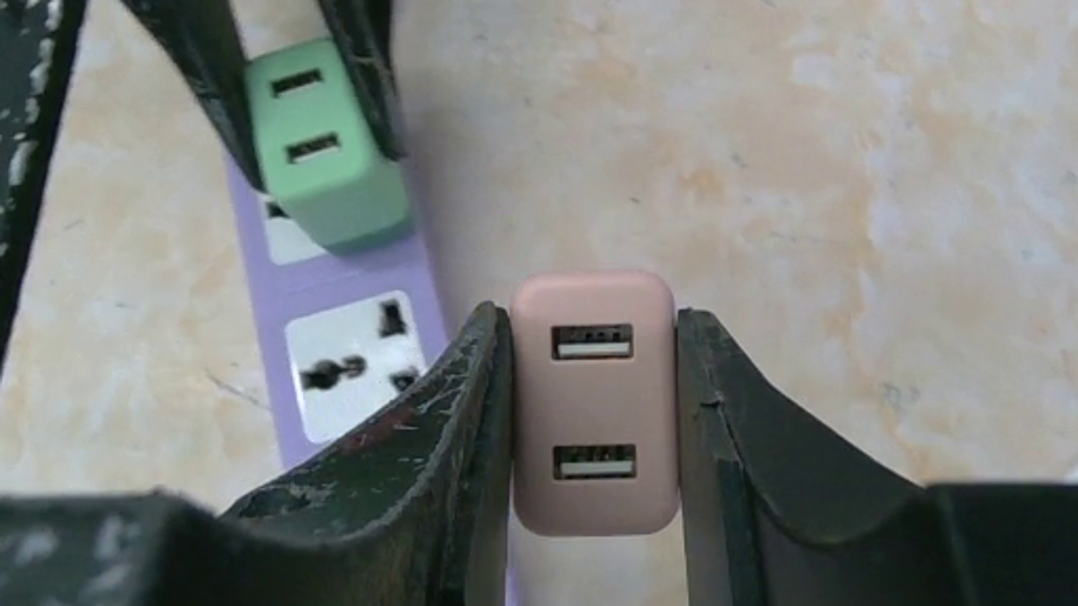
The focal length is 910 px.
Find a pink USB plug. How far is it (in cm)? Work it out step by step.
Pixel: (594, 407)
Opposite edges: (592, 274), (597, 535)
Size in pixels = √((597 - 592)² + (535 - 274)²) = 261 px
True size ≈ 3.9 cm
Depth = focal length × true size / size in pixels = 910 × 3.9 / 261 = 13.6 cm
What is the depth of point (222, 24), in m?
0.219
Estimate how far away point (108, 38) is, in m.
0.301
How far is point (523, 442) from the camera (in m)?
0.135
